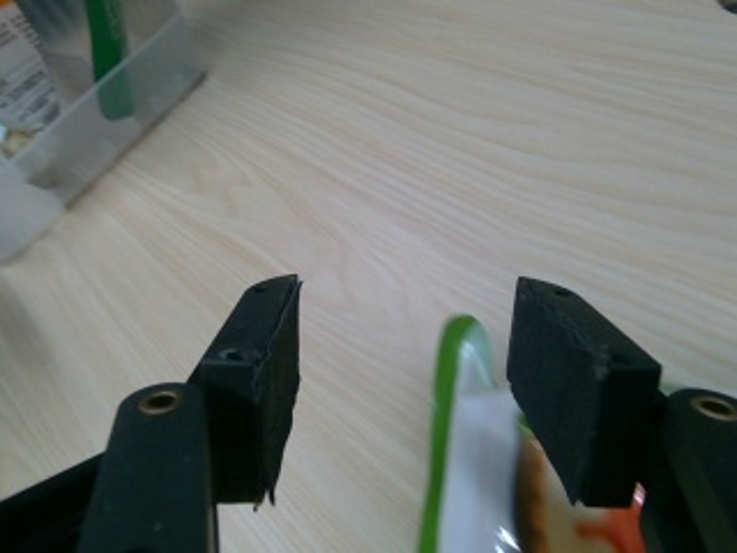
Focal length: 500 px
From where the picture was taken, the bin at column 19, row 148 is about 32.2 centimetres away.
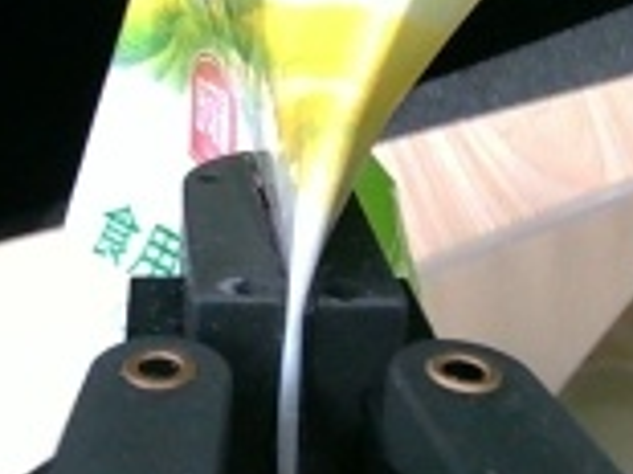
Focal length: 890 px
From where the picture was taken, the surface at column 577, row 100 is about 34.6 centimetres away.
